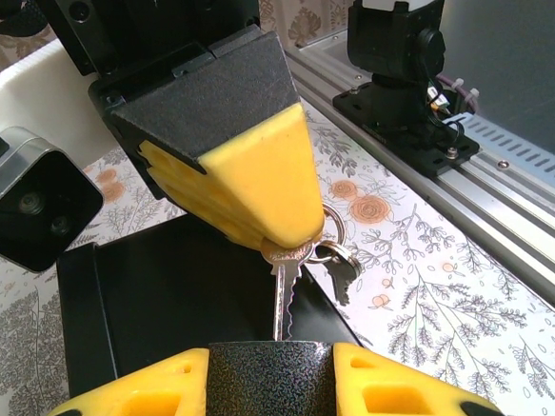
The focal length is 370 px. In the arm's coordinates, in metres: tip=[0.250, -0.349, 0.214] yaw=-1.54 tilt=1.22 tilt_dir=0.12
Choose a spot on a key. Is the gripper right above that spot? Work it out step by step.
Key: at (283, 300)
Going straight down, the gripper lands at: (269, 364)
Offset right in the image ≈ 0.004 m
Offset up in the image ≈ 0.022 m
Image right, in the arm's axes = (cos(yaw), sin(yaw)) = (cos(-1.54), sin(-1.54)) = (0.031, -1.000)
Image up, in the arm's axes = (-sin(yaw), cos(yaw)) = (1.000, 0.031)
Move = offset right × image right + offset up × image up = 0.004 × (0.031, -1.000) + 0.022 × (1.000, 0.031) = (0.022, -0.003) m
Goal = tip + move = (0.250, -0.349) + (0.022, -0.003) = (0.272, -0.352) m
Distance to move = √(0.022² + (-0.003)²) = 0.022 m
Lined up (within 0.02 m)? 0.022 ≥ 0.02, so no
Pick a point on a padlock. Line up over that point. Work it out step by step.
Padlock: at (273, 401)
Going straight down, the gripper lands at: (269, 364)
Offset right in the image ≈ 0.003 m
Offset up in the image ≈ -0.011 m
Image right, in the arm's axes = (cos(yaw), sin(yaw)) = (cos(-1.54), sin(-1.54)) = (0.031, -1.000)
Image up, in the arm's axes = (-sin(yaw), cos(yaw)) = (1.000, 0.031)
Move = offset right × image right + offset up × image up = 0.003 × (0.031, -1.000) + (-0.011) × (1.000, 0.031) = (-0.011, -0.003) m
Goal = tip + move = (0.250, -0.349) + (-0.011, -0.003) = (0.239, -0.352) m
Distance to move = √((-0.011)² + (-0.003)²) = 0.011 m
Already lined up (within 0.02 m)? 0.011 < 0.02, so yes
